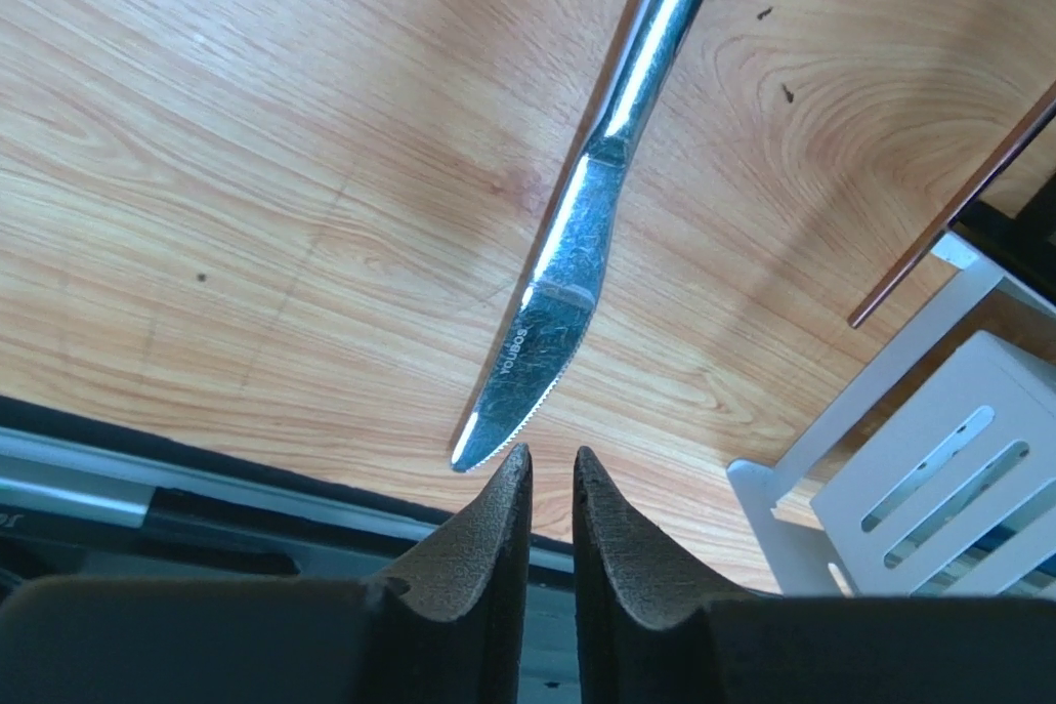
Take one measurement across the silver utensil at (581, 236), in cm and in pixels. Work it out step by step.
Real size ≈ 1.7 cm
Opposite edges: (548, 223), (608, 247)
Size in pixels = √((608 - 548)² + (247 - 223)²) = 65 px
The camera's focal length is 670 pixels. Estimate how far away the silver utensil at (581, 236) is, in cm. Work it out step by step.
Distance = focal length · real size / size in pixels = 670 · 1.7 / 65 = 17.5 cm
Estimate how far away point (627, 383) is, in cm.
21.1
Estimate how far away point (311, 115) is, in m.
0.146
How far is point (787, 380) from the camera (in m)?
0.221
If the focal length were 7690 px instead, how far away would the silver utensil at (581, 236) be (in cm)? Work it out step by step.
Distance = focal length · real size / size in pixels = 7690 · 1.7 / 65 = 201.1 cm
